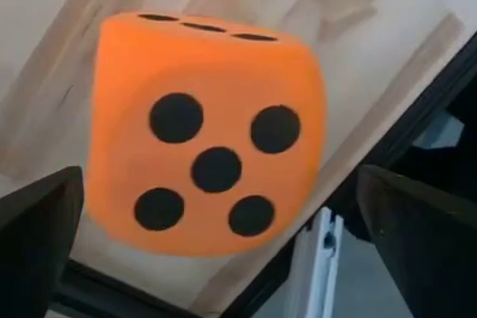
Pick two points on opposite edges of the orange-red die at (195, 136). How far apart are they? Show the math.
Actual span ≈ 7.6 cm
Edges: (92, 127), (321, 147)
Span in pixels = √((321 − 92)² + (147 − 127)²) = 230 px
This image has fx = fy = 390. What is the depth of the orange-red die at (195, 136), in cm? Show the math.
Depth = focal length × actual span ÷ span in pixels = 390 × 7.6 ÷ 230 = 12.9 cm
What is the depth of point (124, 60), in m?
0.117
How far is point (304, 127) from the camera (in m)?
0.126
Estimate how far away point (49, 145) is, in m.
0.199
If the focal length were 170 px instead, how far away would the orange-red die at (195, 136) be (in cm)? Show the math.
Depth = focal length × actual span ÷ span in pixels = 170 × 7.6 ÷ 230 = 5.6 cm
